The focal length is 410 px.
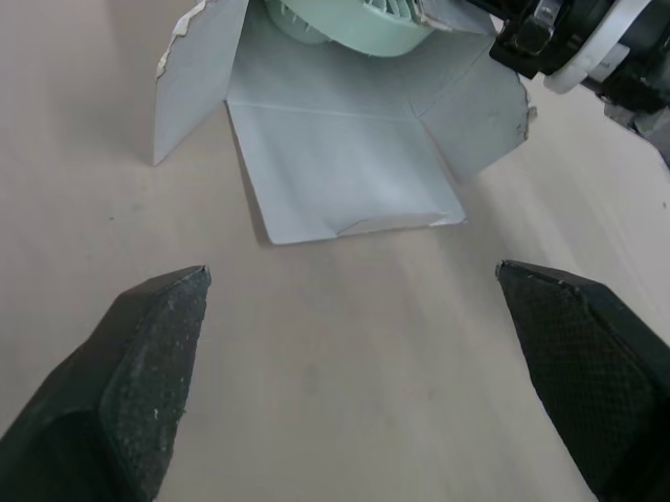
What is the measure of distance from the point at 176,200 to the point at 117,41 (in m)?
0.09

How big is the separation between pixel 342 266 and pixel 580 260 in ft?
0.81

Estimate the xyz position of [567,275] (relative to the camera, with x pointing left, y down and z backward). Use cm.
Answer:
(-4.6, 0.5, -8.2)

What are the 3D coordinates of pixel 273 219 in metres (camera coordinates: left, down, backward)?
(0.031, -0.017, -0.209)

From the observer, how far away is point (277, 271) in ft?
0.65

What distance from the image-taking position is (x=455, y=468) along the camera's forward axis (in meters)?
0.20

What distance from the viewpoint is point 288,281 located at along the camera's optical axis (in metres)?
0.20

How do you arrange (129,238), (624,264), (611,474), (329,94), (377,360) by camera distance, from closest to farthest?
(611,474) < (129,238) < (377,360) < (329,94) < (624,264)

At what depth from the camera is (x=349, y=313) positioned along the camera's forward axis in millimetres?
210

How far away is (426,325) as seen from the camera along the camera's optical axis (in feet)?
0.76

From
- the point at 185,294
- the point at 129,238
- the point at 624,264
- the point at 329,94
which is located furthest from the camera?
the point at 624,264

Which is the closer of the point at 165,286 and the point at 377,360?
the point at 165,286

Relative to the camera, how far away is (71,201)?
165mm

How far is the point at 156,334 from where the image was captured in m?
0.07

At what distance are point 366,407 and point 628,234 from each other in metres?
0.39

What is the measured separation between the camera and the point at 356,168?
0.827 ft

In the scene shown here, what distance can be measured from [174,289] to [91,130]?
0.14m

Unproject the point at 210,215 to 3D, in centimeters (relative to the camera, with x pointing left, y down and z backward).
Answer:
(5.8, -1.7, -19.3)

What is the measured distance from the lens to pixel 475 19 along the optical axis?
22.9 cm

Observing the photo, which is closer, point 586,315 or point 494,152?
point 586,315

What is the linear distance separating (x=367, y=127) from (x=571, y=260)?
210mm

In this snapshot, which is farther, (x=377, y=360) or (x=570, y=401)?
(x=377, y=360)

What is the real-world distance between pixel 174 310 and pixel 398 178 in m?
0.21
